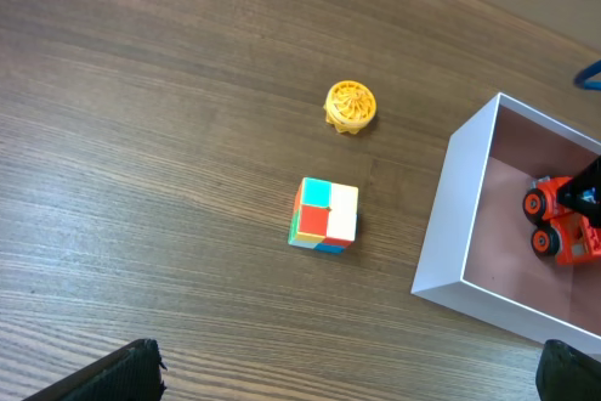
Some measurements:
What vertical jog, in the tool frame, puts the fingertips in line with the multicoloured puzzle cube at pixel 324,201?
Move 6 centimeters down.
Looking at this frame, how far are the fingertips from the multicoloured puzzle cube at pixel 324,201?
25 centimeters in a straight line.
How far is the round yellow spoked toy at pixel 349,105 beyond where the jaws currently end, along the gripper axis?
34 centimeters in the pointing direction.
